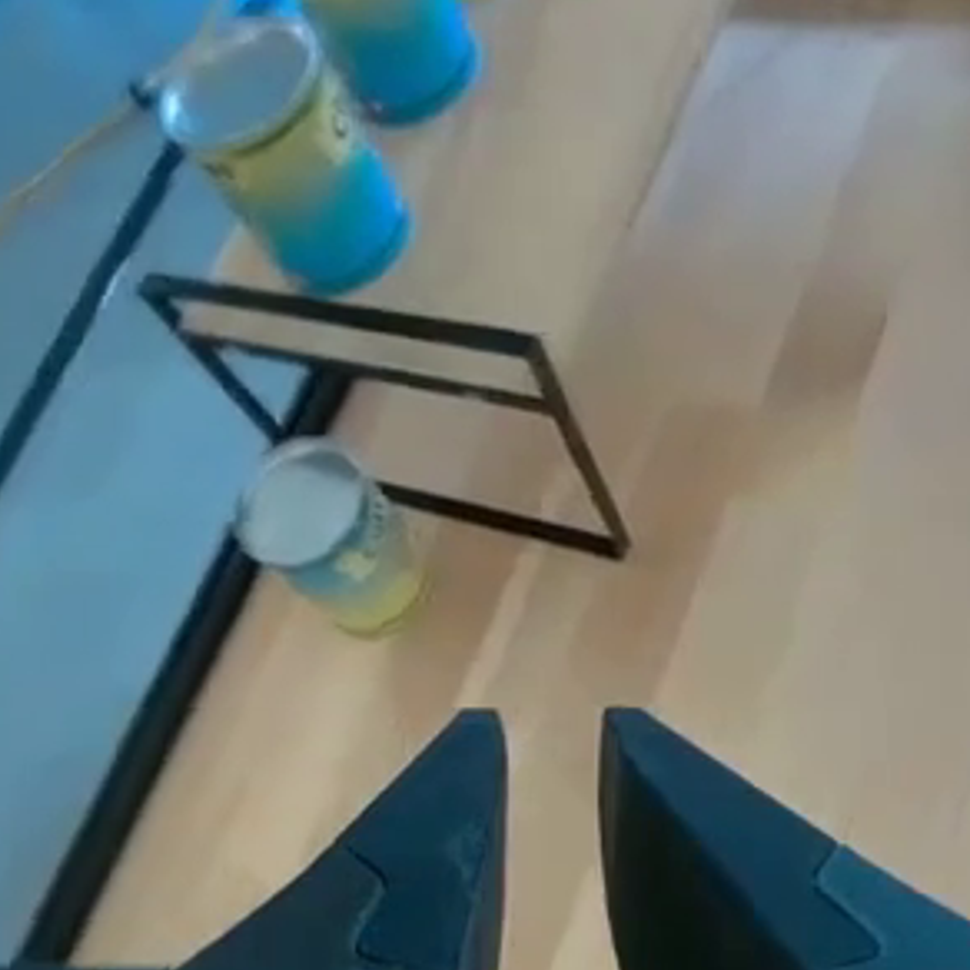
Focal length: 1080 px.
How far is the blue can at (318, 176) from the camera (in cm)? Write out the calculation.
Real size ≈ 11.5 cm
Edges: (206, 45), (391, 262)
Size in pixels = sqrt((391 - 206)^2 + (262 - 45)^2) = 285 px
Depth = focal length * real size / size in pixels = 1080 * 11.5 / 285 = 43.6 cm
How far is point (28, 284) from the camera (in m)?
2.132
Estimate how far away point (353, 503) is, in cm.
50.3
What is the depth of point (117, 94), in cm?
230.7
